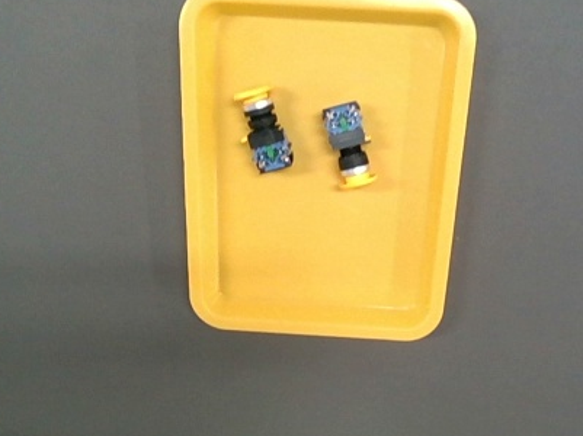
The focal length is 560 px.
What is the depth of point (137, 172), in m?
0.58
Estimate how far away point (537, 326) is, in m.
0.62
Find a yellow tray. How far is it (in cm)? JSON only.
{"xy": [295, 253], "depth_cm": 59.9}
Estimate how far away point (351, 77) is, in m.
0.54
